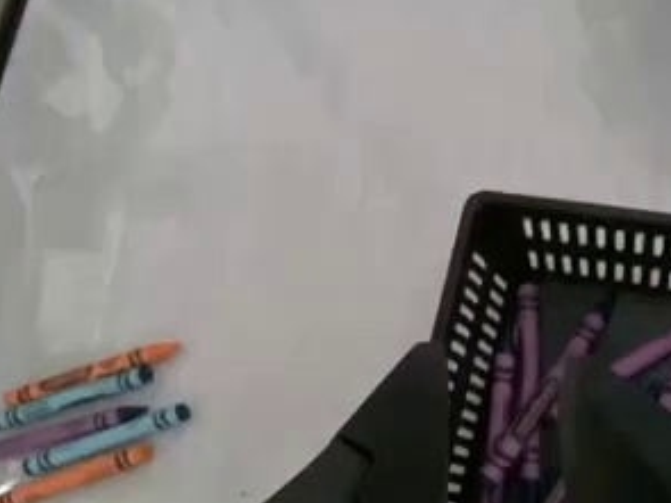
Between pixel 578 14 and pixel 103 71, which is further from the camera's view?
pixel 103 71

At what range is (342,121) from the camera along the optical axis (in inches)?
14.57

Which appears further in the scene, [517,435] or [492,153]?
[492,153]

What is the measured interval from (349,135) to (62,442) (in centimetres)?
19.8

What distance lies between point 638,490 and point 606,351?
22.1cm

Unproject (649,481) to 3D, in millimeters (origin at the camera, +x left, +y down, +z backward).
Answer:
(-30, 22, -67)

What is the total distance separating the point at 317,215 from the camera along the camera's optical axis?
1.169ft

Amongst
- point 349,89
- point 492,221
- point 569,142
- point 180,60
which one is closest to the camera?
point 492,221

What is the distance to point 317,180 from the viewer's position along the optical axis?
0.363 m

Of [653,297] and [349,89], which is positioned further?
[349,89]

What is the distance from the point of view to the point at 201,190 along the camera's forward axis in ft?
1.269

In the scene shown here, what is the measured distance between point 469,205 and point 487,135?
83 millimetres

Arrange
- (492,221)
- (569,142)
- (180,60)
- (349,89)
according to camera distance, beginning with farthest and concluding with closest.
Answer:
(180,60)
(349,89)
(569,142)
(492,221)

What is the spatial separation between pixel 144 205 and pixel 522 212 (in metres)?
0.212

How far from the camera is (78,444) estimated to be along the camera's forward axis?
352 mm

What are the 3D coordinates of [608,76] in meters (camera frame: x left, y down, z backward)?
(-0.125, -0.081, -0.325)

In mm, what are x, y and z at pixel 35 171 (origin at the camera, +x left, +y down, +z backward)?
(164, -44, -433)

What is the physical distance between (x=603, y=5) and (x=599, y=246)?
0.462ft

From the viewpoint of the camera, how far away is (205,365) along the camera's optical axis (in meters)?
0.349

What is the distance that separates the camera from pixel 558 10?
0.347m

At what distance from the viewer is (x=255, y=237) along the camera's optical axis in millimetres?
364

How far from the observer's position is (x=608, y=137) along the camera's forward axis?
1.031ft

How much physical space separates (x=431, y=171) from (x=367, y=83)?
0.064 m
